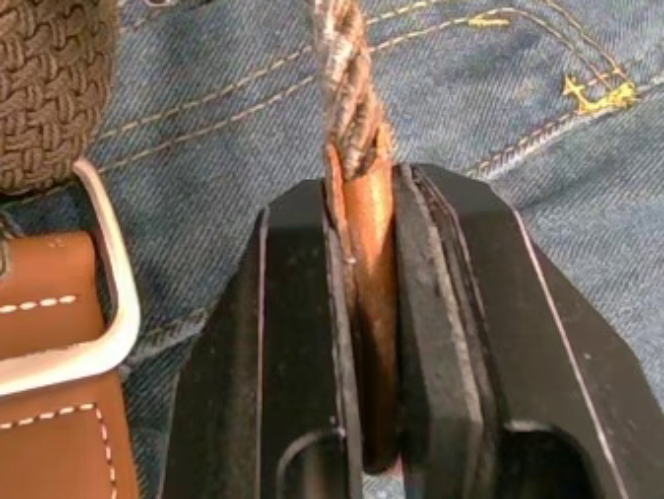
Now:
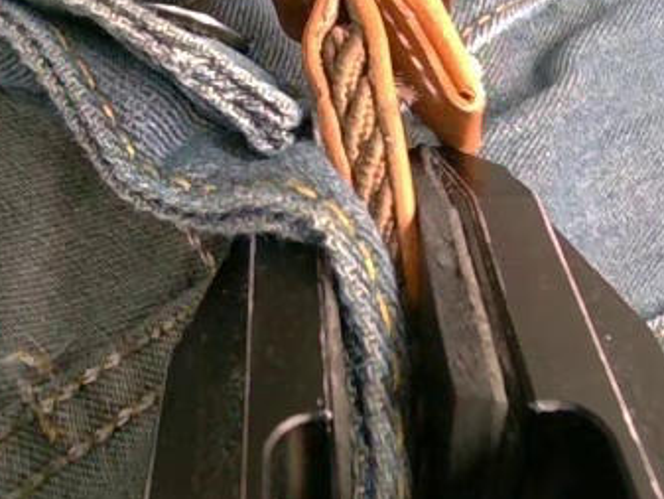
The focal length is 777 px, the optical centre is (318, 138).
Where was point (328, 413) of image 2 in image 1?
on the gripper
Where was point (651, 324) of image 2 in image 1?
hidden
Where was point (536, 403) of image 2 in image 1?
on the gripper
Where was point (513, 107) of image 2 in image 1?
hidden
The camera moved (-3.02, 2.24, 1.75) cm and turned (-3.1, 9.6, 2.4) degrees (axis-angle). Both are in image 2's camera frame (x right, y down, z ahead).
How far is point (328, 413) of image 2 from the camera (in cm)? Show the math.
In image 1: it moves with the camera, so can't triangulate
Depth ≈ 5.7 cm
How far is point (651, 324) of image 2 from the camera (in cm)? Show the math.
In image 1: hidden, so can't triangulate
Depth ≈ 13.4 cm
